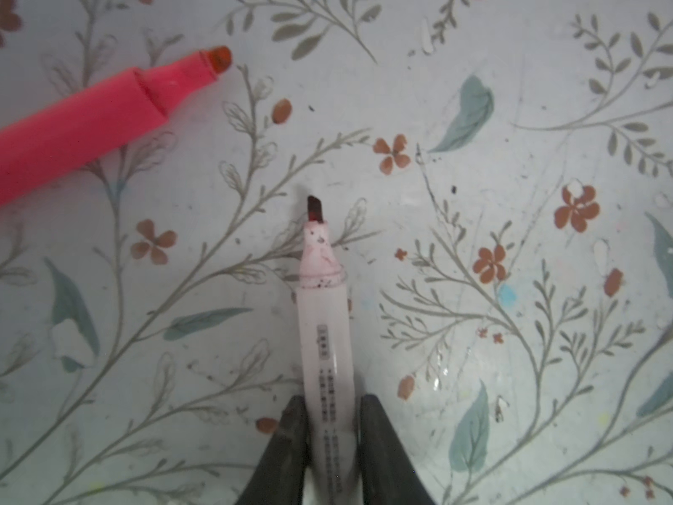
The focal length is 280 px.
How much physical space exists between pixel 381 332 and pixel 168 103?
9.4cm

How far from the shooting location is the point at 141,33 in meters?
0.088

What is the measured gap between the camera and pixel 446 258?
0.098 metres

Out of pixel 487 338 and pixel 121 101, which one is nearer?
pixel 121 101

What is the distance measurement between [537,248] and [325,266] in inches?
3.00

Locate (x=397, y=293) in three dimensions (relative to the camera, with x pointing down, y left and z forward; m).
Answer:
(0.013, -0.021, 0.098)

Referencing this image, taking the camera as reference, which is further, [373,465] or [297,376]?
[297,376]

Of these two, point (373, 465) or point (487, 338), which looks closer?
point (373, 465)

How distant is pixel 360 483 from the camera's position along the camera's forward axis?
3.53 inches

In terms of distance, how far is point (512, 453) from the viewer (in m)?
0.104

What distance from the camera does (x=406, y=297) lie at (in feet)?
0.322

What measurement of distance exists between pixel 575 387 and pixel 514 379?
0.024 meters

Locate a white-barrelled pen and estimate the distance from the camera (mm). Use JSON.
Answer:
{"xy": [322, 333], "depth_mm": 83}

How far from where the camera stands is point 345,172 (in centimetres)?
9.4

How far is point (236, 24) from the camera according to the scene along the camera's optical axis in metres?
0.089

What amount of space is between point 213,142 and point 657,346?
171 mm

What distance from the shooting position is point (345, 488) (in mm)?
86

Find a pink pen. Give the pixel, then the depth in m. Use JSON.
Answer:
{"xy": [56, 135], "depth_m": 0.077}

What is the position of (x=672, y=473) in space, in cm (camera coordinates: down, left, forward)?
(7.8, -12.7, 10.8)
